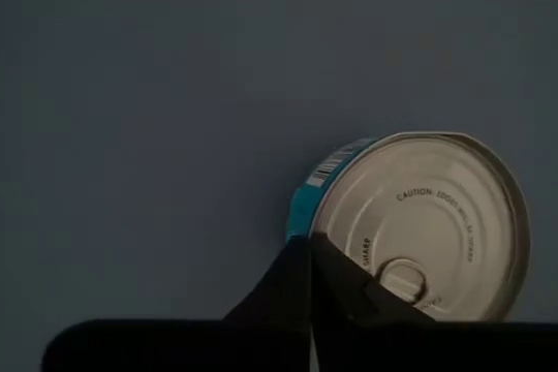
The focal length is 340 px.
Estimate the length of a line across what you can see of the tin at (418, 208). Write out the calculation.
Real size ≈ 9.0 cm
Edges: (327, 158), (526, 268)
Size in pixels = √((526 − 327)² + (268 − 158)²) = 227 px
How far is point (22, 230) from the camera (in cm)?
15.2
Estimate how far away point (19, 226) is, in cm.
15.2
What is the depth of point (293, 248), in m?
0.09
